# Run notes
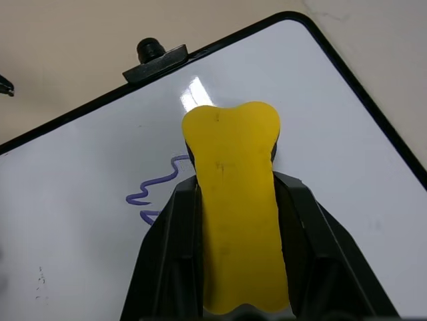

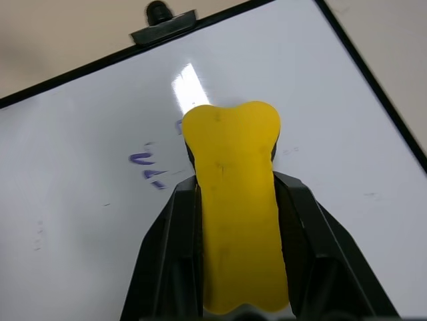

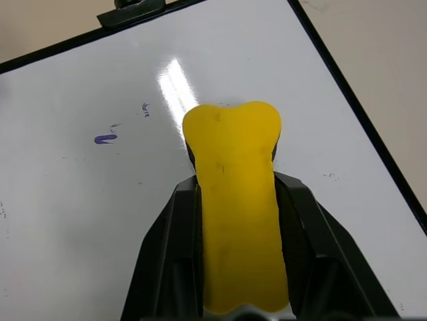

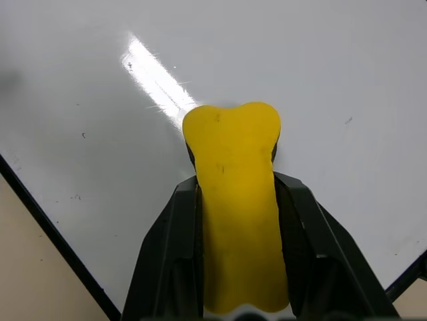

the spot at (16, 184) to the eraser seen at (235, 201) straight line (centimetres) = 9
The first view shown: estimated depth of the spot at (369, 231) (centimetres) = 11
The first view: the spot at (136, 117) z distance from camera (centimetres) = 13
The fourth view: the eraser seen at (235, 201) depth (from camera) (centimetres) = 8
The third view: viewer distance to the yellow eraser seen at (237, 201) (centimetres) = 8
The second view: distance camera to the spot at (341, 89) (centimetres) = 12
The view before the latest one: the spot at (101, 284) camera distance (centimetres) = 10
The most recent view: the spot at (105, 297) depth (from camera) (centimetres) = 10
